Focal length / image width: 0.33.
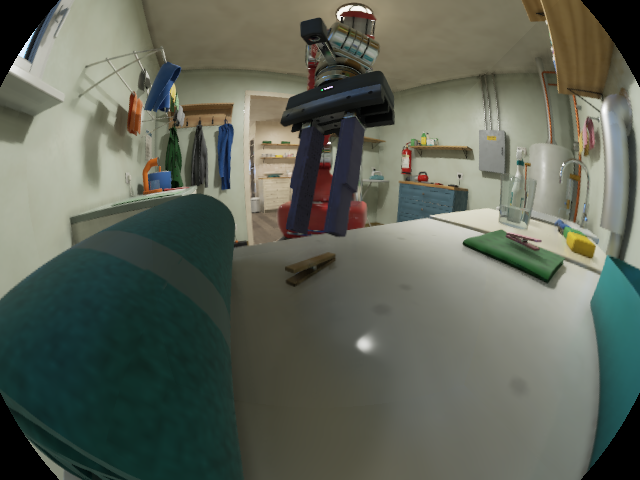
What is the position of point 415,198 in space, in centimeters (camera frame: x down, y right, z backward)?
(-52.9, 121.7, -250.2)

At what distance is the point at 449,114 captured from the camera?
84.76 inches

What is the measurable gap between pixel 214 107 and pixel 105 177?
1.730 metres

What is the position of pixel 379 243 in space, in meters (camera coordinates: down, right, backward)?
(0.005, 0.085, -0.298)

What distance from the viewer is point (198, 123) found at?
195.2 cm

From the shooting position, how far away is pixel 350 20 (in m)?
0.530

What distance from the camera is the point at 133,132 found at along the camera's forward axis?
37.11 inches

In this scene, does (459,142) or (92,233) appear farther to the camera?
(459,142)

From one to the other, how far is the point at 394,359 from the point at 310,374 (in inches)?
1.86

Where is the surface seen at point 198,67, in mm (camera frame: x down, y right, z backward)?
(-2118, -1492, -1707)

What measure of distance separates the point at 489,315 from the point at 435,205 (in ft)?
8.233

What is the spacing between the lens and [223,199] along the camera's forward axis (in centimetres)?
245.0

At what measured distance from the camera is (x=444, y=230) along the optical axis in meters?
0.375

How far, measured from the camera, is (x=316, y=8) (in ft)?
3.275

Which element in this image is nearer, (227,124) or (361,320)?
(361,320)

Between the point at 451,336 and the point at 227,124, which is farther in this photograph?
the point at 227,124

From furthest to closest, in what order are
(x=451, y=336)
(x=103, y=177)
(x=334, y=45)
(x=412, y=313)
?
(x=103, y=177)
(x=334, y=45)
(x=412, y=313)
(x=451, y=336)

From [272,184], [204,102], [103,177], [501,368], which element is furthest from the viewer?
[272,184]

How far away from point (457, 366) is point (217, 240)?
15.4 cm

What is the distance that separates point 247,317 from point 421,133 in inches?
132.18

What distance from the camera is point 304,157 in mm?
213

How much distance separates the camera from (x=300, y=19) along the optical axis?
1.149 metres

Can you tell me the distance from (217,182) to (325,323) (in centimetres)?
266.3
